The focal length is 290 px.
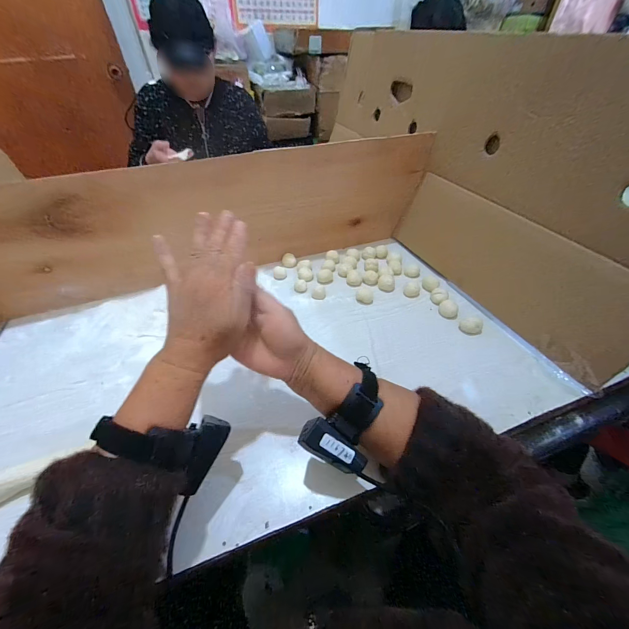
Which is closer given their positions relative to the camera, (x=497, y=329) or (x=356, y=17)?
(x=497, y=329)

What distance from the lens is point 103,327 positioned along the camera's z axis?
1.664 ft

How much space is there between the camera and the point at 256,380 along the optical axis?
433mm

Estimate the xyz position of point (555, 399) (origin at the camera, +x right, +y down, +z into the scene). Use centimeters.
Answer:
(33.4, 11.8, 40.3)

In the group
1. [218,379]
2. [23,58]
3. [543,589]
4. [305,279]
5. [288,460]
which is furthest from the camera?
[23,58]

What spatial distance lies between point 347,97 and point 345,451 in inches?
36.21

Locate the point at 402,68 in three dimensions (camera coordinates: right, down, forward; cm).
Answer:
(18.4, -51.7, 61.0)

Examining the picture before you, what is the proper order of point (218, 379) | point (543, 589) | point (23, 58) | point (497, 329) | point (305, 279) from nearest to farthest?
point (543, 589), point (218, 379), point (497, 329), point (305, 279), point (23, 58)

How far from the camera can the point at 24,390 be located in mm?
426

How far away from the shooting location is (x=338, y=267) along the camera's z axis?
628 mm

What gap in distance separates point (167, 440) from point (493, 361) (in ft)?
1.493

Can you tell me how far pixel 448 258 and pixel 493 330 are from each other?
201 mm

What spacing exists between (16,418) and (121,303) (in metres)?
0.227

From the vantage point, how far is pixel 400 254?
2.072 feet

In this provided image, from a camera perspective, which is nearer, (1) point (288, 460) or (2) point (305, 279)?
(1) point (288, 460)

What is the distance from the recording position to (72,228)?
1.541ft

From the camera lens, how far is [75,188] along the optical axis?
41.8 cm

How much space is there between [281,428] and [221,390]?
10.6 centimetres

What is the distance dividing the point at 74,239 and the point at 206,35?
2.420 ft

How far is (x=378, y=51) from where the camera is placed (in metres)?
0.668

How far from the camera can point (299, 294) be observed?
0.566m

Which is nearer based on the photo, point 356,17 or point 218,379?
point 218,379

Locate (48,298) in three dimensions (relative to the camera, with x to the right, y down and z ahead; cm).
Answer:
(-47.9, -2.9, 52.3)
